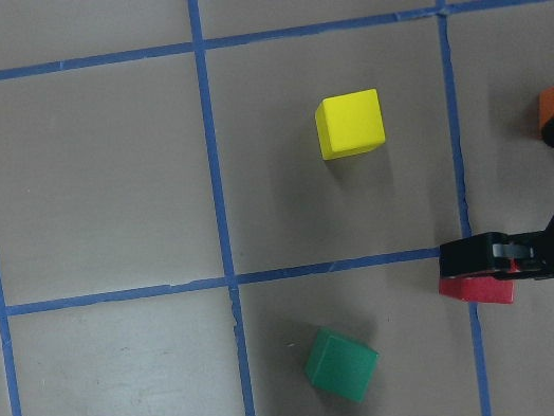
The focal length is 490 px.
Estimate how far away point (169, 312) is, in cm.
50.0
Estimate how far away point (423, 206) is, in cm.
49.2
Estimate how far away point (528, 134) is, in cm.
48.9
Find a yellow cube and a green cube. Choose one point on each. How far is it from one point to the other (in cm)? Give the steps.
Yellow cube: pixel (350, 129), depth ≈ 44.1 cm
Green cube: pixel (340, 364), depth ≈ 44.8 cm
Gap in the image plane ≈ 21.3 cm
Depth gap = 44.8 − 44.1 = 0.7 cm
Total distance = √(gap in the image plane² + depth gap²) = √(21.3² + 0.7²) = 21.3 cm
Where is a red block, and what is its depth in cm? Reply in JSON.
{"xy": [484, 290], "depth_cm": 44.3}
